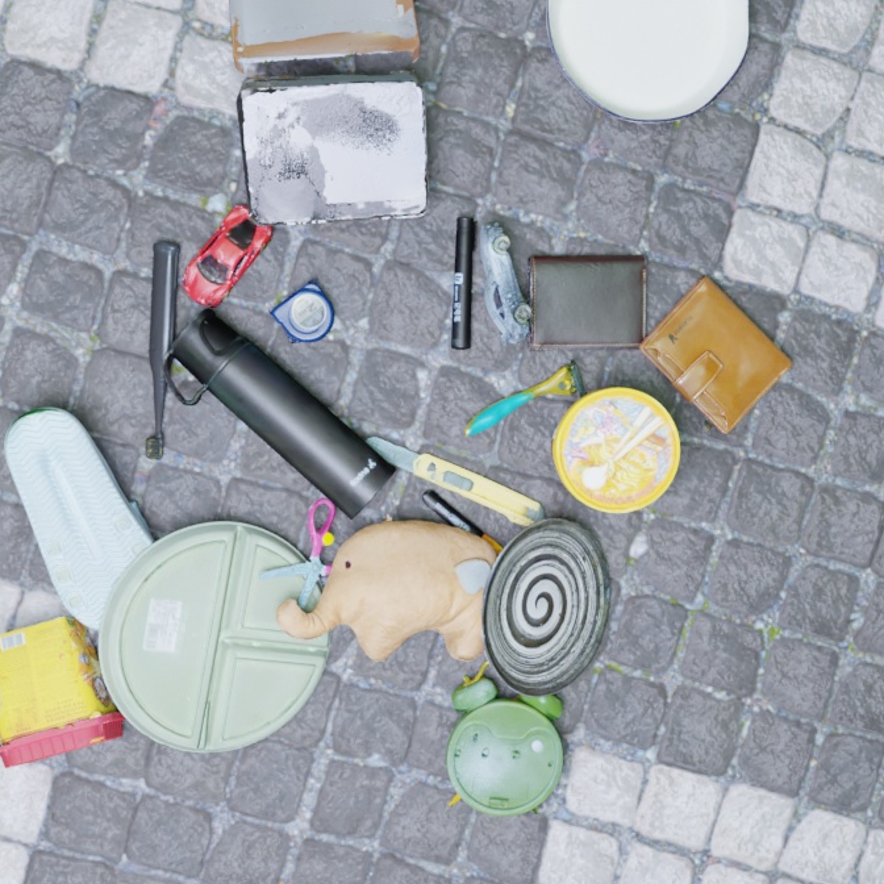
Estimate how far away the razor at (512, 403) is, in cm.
122.1
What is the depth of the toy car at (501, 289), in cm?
120.0
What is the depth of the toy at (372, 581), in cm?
118.4
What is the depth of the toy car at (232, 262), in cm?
118.9
